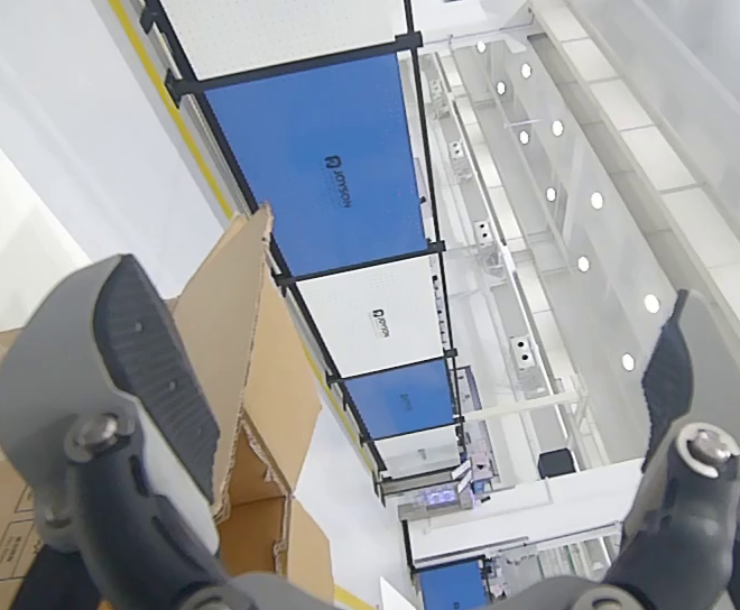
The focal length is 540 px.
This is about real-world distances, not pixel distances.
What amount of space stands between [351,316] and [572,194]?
7560mm

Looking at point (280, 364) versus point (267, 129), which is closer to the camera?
point (280, 364)

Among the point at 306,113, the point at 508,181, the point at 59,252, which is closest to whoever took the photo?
the point at 59,252

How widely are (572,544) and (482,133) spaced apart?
7.714 metres

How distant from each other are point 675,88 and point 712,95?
788mm

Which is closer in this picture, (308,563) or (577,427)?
(308,563)

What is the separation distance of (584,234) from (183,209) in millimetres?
9256

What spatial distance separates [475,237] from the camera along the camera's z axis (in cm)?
964.4

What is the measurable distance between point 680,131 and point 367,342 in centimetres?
740.6

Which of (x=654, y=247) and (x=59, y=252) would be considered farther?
(x=654, y=247)

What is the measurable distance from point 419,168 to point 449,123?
8001 mm

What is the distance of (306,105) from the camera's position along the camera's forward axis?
102.96 inches

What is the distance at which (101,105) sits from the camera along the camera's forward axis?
1881 millimetres

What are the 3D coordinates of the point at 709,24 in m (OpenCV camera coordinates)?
(5.244, -4.366, 7.527)

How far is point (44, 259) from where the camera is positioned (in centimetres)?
52.5

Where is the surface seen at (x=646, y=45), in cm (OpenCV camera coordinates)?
(478.5, -452.0, 861.7)

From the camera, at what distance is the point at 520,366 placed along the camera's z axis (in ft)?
30.088

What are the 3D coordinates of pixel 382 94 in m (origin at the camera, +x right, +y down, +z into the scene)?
(0.063, -1.042, 2.591)

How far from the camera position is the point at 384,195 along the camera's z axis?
123.34 inches

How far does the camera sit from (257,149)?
2.805 m

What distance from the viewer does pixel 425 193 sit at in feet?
10.321

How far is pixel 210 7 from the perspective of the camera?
2.205 metres

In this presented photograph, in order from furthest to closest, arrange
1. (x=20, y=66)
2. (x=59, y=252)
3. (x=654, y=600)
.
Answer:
(x=20, y=66) > (x=59, y=252) > (x=654, y=600)
